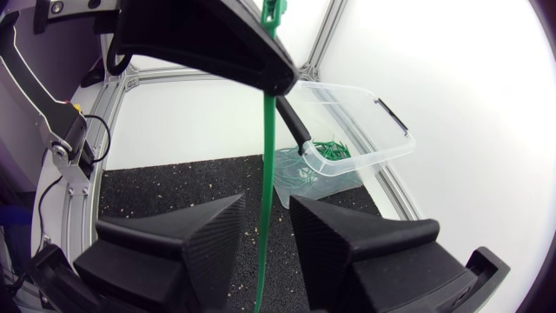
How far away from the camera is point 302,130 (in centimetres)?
24.1

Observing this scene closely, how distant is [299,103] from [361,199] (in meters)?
0.271

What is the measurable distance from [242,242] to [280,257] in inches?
2.70

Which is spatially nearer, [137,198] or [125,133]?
[137,198]

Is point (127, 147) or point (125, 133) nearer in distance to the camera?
point (127, 147)

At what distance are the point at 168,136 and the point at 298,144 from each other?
0.322m

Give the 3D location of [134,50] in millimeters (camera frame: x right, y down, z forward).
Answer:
(-62, -43, 66)

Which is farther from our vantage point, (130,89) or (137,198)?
(130,89)

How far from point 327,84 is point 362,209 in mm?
288

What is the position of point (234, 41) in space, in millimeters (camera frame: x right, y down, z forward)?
(-12, -37, 61)

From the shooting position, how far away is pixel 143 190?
0.306m

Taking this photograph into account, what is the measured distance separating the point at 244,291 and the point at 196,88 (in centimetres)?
55.6

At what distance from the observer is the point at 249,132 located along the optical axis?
1.625ft

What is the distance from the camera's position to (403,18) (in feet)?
1.231

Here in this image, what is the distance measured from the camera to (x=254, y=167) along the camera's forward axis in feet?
1.357

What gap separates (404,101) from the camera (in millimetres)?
444

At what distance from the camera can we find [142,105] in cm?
46.0

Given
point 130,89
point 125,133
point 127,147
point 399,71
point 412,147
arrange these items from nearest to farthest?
point 412,147, point 127,147, point 125,133, point 399,71, point 130,89

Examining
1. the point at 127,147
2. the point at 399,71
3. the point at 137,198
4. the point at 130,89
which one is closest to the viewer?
the point at 137,198

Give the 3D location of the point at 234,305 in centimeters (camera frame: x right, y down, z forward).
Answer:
(-5.4, 23.9, 22.3)

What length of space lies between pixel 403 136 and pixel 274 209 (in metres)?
0.311

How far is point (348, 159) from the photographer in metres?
0.238

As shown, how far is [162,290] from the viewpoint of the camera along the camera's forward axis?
1.19 inches
